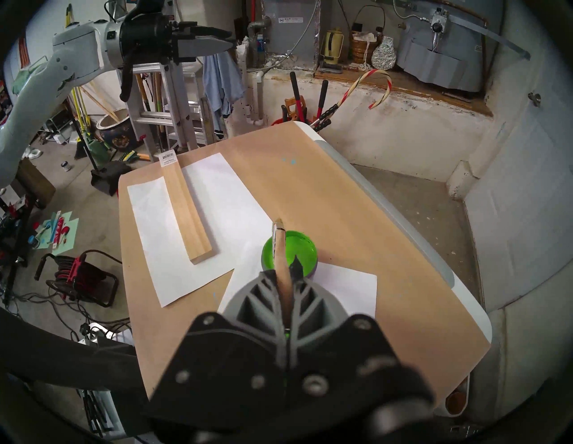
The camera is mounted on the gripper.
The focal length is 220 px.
[request] What's the range from the camera to point [156, 253]? Tell me briefly.
[reply] About 34.9 cm from the camera.
[request] Relative to the camera, is point [450, 235] nearer than point [396, 255]?
[reply] no
[request] What's the depth to point [479, 80]? Tell me briefly.
[reply] About 103.9 cm.
